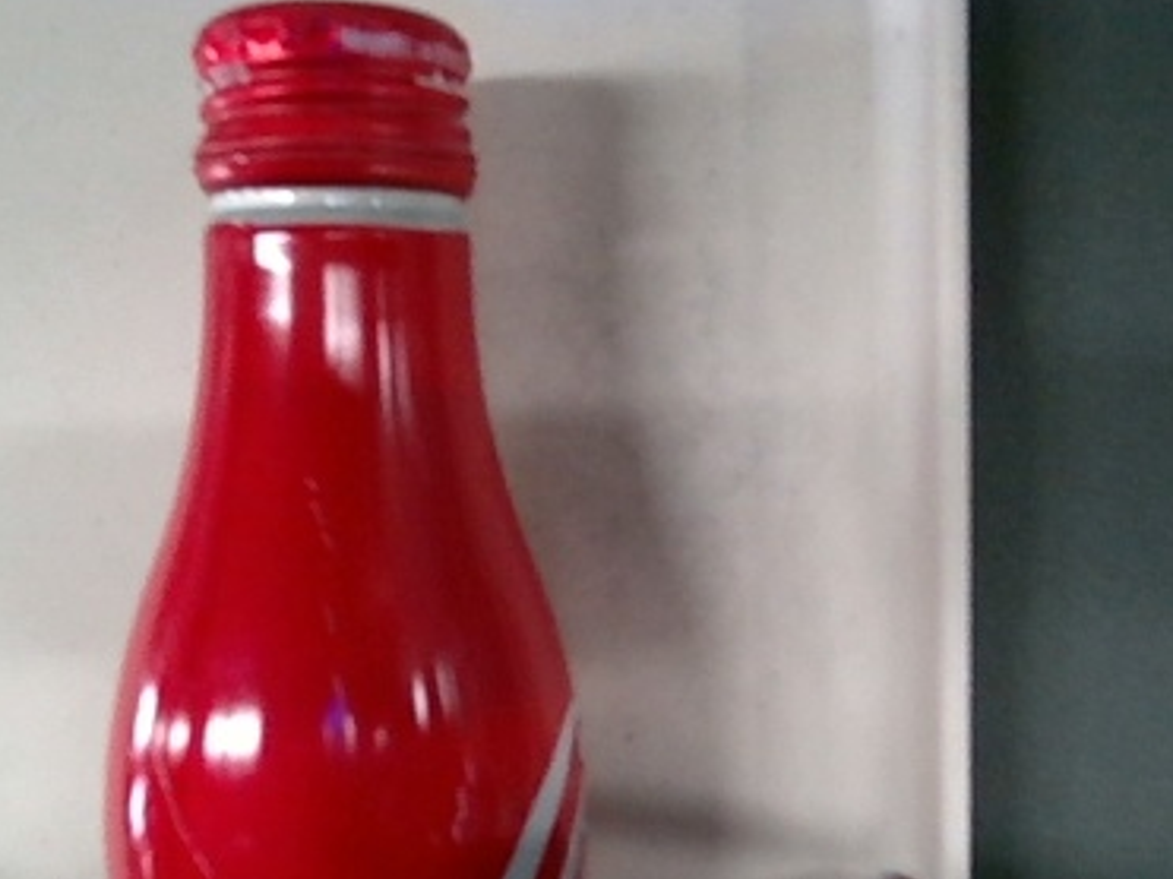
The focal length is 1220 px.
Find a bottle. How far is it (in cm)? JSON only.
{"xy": [346, 757], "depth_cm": 12.3}
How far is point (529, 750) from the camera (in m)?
0.132
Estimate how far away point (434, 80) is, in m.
0.133
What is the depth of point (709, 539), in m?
0.165
